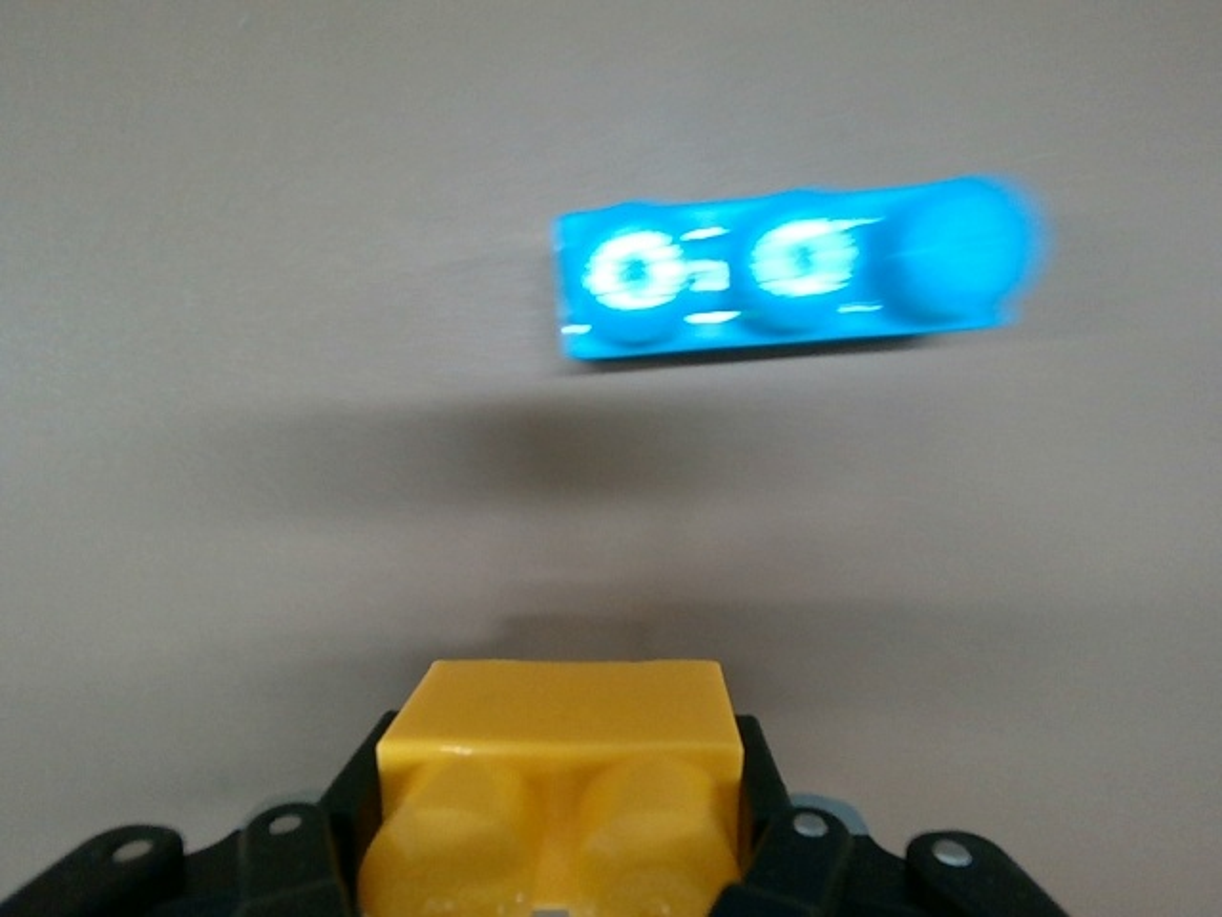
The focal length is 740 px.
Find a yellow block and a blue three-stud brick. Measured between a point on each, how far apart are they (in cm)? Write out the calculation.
Yellow block: at (548, 784), depth: about 12.8 cm
Blue three-stud brick: at (923, 258), depth: about 14.6 cm
Offset in the image plane: about 12.1 cm
Depth offset = 14.6 - 12.8 = 1.8 cm
Distance = sqrt(offset in the image plane^2 + depth offset^2) = sqrt(12.1^2 + 1.8^2) = 12.2 cm
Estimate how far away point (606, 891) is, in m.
0.110
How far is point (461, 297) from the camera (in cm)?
20.0
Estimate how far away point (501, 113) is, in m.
0.194
